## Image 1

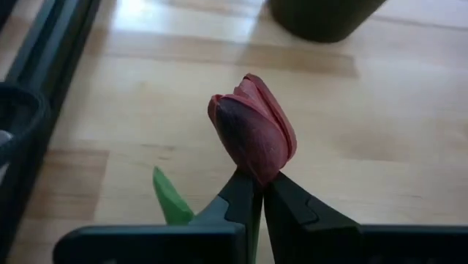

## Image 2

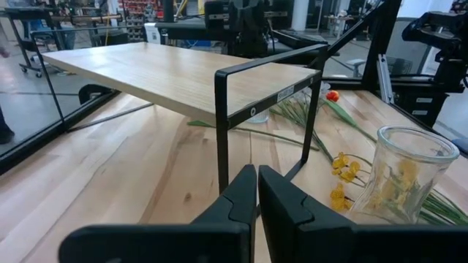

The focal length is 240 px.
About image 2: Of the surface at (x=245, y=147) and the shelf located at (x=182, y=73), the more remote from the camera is the surface at (x=245, y=147).
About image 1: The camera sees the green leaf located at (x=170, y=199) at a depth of 0.134 meters.
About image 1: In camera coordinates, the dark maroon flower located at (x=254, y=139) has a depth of 0.086 meters.
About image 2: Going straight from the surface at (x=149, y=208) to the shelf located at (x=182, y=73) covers 0.173 meters.
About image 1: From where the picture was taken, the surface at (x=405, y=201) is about 0.160 meters away.
